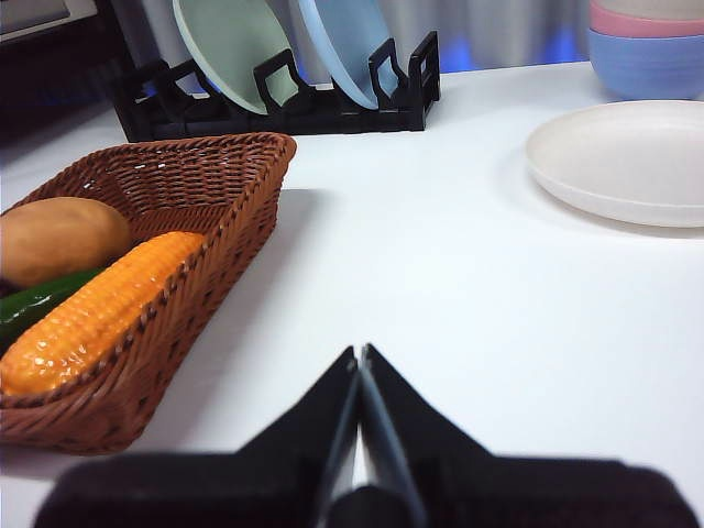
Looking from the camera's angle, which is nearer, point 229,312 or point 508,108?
point 229,312

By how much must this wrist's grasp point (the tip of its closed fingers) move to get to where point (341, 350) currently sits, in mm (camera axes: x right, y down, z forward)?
(-12, 22, 166)

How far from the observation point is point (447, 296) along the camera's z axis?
0.32 meters

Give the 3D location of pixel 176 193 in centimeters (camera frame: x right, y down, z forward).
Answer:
(-16.7, -6.3, 45.1)

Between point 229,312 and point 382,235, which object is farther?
point 382,235

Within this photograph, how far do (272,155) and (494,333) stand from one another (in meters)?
0.24

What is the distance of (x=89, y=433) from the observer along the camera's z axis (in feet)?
0.75

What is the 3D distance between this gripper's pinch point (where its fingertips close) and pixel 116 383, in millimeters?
134

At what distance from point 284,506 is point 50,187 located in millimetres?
431

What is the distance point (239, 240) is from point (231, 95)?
32.1 centimetres

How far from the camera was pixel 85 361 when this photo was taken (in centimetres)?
23.7

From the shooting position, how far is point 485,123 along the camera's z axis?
56.3cm

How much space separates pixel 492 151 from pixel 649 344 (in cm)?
28.6

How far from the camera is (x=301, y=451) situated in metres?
0.08

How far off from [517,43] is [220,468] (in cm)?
80.5

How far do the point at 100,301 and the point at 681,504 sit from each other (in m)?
0.27

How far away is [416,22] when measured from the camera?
753 mm

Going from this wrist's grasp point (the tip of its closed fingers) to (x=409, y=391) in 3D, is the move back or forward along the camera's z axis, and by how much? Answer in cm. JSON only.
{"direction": "back", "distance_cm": 2.1}

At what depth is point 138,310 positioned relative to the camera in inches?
10.29

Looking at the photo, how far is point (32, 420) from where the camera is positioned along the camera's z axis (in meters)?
0.19

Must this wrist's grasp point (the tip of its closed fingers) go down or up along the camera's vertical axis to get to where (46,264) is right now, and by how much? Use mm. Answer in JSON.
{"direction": "up", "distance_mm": 28}

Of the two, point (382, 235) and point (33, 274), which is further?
point (382, 235)

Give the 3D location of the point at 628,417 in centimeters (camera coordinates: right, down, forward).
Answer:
(12.1, 7.0, 22.5)

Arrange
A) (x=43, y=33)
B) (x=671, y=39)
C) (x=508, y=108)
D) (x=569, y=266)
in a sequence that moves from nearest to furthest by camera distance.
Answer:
(x=569, y=266) < (x=671, y=39) < (x=508, y=108) < (x=43, y=33)

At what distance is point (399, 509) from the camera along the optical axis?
81 mm

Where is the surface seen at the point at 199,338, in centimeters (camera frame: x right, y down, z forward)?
(-10.2, 4.8, 31.6)

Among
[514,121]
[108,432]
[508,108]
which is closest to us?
[108,432]
